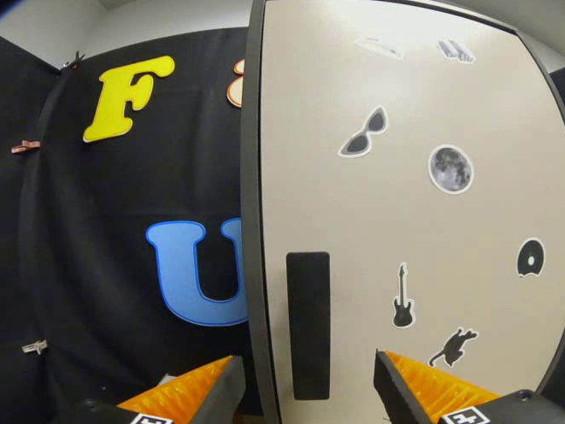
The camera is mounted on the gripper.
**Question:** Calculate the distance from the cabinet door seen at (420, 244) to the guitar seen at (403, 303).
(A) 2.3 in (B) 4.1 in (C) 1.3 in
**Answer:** A

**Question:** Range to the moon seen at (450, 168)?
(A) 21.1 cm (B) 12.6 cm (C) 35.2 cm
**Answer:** A

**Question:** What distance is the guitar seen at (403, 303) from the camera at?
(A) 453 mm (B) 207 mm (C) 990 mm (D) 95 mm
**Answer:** B

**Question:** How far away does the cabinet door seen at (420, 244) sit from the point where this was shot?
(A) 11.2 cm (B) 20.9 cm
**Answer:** B

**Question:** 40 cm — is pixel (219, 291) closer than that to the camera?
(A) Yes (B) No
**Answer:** B

